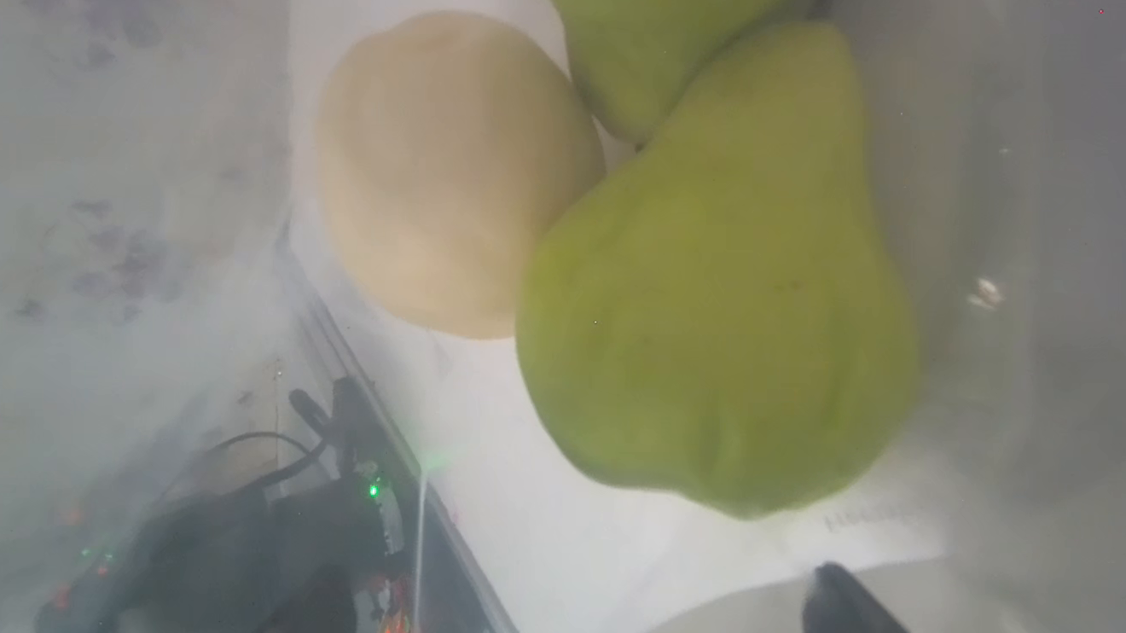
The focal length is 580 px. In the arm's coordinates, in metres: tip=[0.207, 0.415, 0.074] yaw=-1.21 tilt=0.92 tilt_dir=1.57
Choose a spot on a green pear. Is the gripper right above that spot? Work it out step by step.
Green pear: at (718, 360)
Going straight down, the gripper lands at: (786, 466)
Gap right in the image ≈ 0.017 m, ignoring height (the point only appears left of the landing spot because of the viewpoint)
Gap up in the image ≈ 0.039 m
Image right, in the arm's axes = (cos(yaw), sin(yaw)) = (cos(-1.21), sin(-1.21)) = (0.353, -0.936)
Image up, in the arm's axes = (-sin(yaw), cos(yaw)) = (0.936, 0.353)
Move = gap right × image right + gap up × image up = 0.017 × (0.353, -0.936) + 0.039 × (0.936, 0.353) = (0.043, -0.002) m
Target = tip + move = (0.207, 0.415) + (0.043, -0.002) = (0.250, 0.413) m
Length of the move = √(0.043² + (-0.002)²) = 0.043 m
Lined up (within 0.02 m)? 0.043 ≥ 0.02, so no
